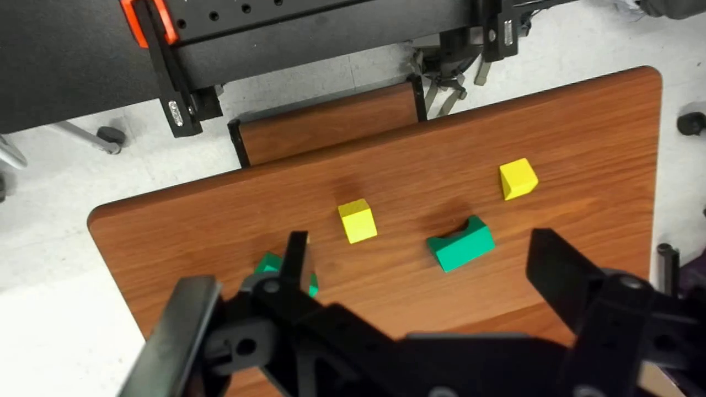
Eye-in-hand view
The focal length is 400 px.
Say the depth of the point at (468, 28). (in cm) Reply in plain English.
Seen from the camera, the point at (468, 28) lies at a depth of 33.9 cm.
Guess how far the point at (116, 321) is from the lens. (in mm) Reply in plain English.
The point at (116, 321) sits 1201 mm from the camera.
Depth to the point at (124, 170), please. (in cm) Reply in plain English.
The camera sees the point at (124, 170) at a depth of 105.8 cm.
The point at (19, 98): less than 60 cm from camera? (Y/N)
Y
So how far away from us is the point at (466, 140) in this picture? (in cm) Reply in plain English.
Measured from the camera, the point at (466, 140) is 40.7 cm away.
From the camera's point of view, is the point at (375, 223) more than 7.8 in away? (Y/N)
Y
